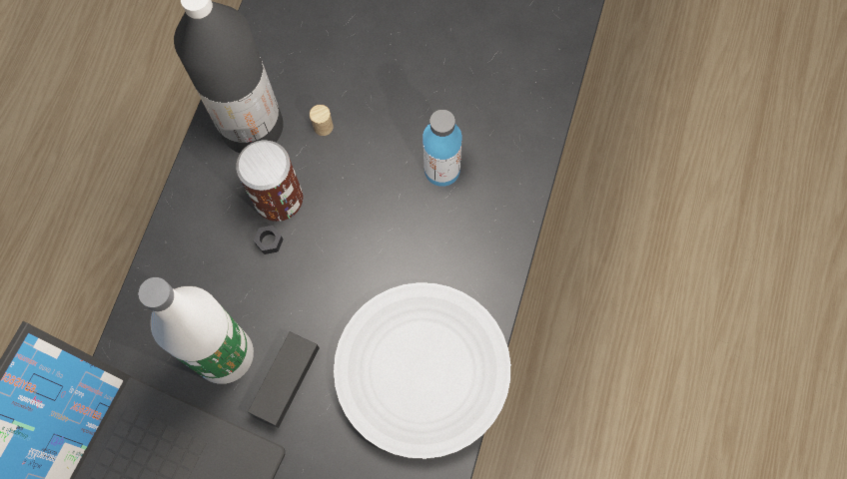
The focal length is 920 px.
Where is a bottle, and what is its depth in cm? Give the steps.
Pixel: (197, 330)
Edges: (169, 353), (218, 303)
Apparent size = √((218 − 169)² + (353 − 303)²) = 70 px
Actual size ≈ 7.3 cm
Distance = focal length × actual size / apparent size = 920 × 7.3 / 70 = 95.9 cm
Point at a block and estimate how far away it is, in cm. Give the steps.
Pixel: (284, 379)
Edges: (263, 419), (305, 338)
Apparent size = √((305 − 263)² + (419 − 338)²) = 91 px
Actual size ≈ 11.0 cm
Distance = focal length × actual size / apparent size = 920 × 11.0 / 91 = 111.2 cm
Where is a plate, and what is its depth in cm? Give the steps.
Pixel: (422, 370)
Edges: (334, 370), (509, 370)
Apparent size = 509 − 334 = 175 px
Actual size ≈ 21.8 cm
Distance = focal length × actual size / apparent size = 920 × 21.8 / 175 = 114.6 cm
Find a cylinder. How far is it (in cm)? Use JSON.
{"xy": [321, 120], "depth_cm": 122.5}
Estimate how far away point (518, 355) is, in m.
1.900
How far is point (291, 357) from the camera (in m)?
1.143
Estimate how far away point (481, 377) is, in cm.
114.6
